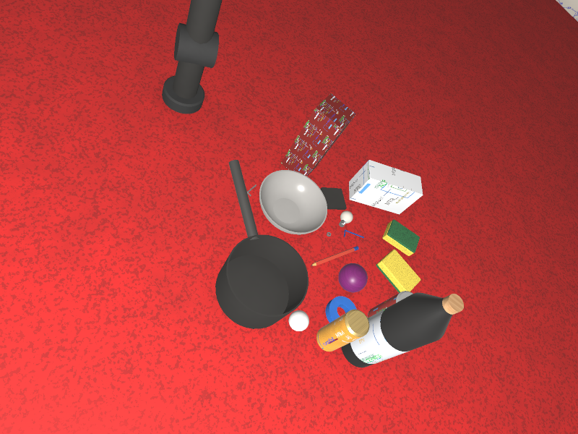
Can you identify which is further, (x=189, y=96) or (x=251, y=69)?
(x=251, y=69)

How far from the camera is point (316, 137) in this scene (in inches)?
39.03

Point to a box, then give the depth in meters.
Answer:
(318, 135), 0.985 meters

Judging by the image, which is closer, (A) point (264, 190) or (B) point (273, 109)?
(A) point (264, 190)

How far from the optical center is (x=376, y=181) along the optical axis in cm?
106.6

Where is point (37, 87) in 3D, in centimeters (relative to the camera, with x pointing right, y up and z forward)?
(-55.3, 28.4, 94.3)

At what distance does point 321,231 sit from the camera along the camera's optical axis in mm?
1056

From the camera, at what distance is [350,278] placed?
3.125 feet

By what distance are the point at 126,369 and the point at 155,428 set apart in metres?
0.11

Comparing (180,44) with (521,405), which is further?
(521,405)

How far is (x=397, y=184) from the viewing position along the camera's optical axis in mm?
1085

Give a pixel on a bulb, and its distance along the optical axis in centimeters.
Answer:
(345, 218), 107.2 centimeters

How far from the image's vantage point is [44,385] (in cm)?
69.0

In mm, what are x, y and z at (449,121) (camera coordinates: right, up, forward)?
(565, 334, 1505)

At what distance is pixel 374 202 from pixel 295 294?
0.38 metres

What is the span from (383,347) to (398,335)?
2.37 inches

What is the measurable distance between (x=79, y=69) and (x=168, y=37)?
0.27 meters

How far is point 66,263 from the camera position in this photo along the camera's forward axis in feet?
2.60

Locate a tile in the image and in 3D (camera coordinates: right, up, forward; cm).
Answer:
(334, 198), at (11.7, 4.8, 111.1)

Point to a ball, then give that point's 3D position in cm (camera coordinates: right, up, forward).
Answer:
(298, 320), at (2.0, -21.1, 87.2)

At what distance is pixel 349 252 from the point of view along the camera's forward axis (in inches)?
41.34
